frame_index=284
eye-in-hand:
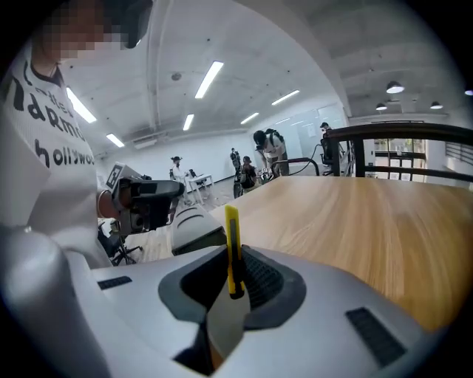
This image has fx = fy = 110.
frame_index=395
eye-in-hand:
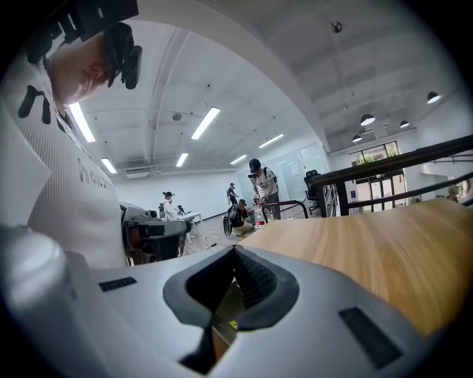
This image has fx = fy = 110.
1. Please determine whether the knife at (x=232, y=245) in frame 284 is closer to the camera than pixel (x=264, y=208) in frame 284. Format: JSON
{"result": true}
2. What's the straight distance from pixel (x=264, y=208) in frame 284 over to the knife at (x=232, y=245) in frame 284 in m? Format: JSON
{"result_m": 0.35}
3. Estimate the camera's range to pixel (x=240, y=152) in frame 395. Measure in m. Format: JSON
{"result_m": 6.41}
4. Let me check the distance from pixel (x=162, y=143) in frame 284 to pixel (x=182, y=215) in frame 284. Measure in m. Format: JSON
{"result_m": 5.60}
